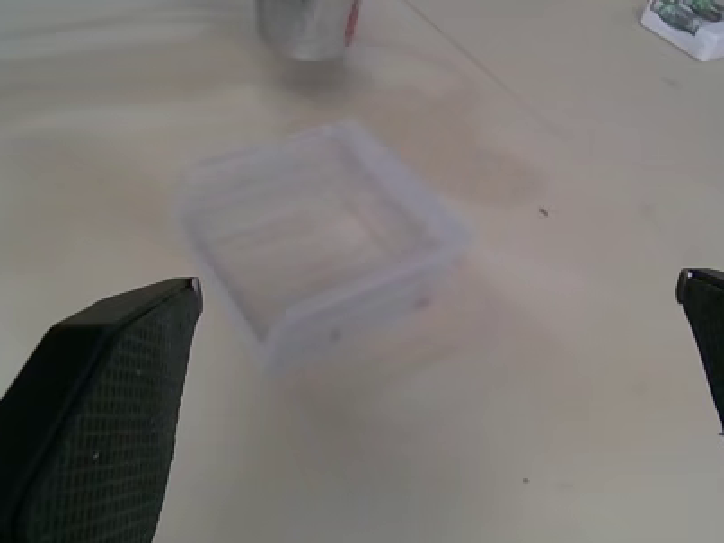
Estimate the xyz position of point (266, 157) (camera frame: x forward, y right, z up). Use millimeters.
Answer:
(401, -53, 65)

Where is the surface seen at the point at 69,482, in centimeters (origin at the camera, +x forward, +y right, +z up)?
(6.4, -2.6, -1.8)

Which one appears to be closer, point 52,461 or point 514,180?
point 52,461

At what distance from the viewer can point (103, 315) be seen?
0.081m

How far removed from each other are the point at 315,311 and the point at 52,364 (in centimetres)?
25.9

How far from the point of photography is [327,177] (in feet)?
1.291

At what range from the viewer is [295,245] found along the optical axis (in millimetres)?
358

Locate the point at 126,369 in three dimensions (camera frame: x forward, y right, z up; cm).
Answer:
(7.7, -2.5, -1.0)

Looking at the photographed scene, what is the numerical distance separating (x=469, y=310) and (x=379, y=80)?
0.200m

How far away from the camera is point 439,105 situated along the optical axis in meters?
0.462

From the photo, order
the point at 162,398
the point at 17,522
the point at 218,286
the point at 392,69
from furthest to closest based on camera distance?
the point at 392,69 > the point at 218,286 > the point at 162,398 > the point at 17,522

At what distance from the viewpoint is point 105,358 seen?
73 mm

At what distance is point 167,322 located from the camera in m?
0.092

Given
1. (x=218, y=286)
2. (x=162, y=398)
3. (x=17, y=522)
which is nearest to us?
(x=17, y=522)

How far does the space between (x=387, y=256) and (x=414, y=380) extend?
0.073 meters

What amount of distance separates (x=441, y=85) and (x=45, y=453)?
45.1 cm

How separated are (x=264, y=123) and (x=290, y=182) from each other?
2.21 inches

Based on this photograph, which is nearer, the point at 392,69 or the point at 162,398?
the point at 162,398

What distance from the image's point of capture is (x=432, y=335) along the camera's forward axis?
33.0 centimetres

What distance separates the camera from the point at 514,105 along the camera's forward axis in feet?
1.566

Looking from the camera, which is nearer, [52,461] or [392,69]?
[52,461]

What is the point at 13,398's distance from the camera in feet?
0.221

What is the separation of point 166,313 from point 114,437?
0.82 inches
